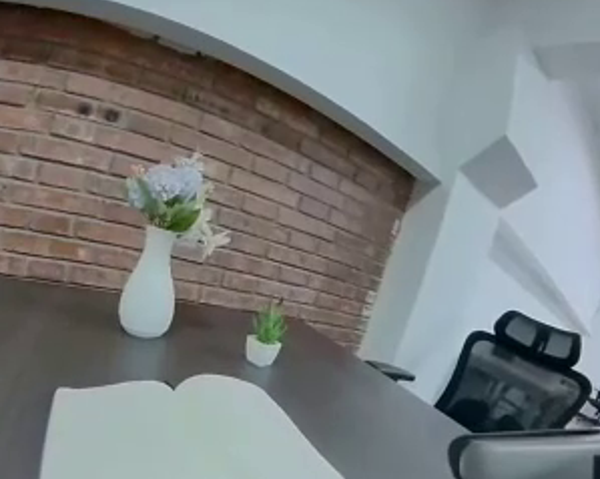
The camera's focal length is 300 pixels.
Of the spot at x=63, y=225 and the book at x=183, y=447, the camera is closer to the book at x=183, y=447.
From the camera's viewpoint, the closer of the spot at x=418, y=255 and the spot at x=548, y=297 is the spot at x=418, y=255.
The spot at x=69, y=433 has a depth from the camera of 20.6 cm.
The range from the camera to the spot at x=191, y=329 is 63.5 cm.
The vector from the spot at x=548, y=297 to the book at x=183, y=447 has a length of 342.9 cm.
Looking through the camera, the spot at x=177, y=255 is about 85.0 cm away.
The spot at x=510, y=343 has a depth from the camera of 104.3 cm.
The direct distance between the spot at x=69, y=433 and the spot at x=177, y=255 works out to 66.9 cm.
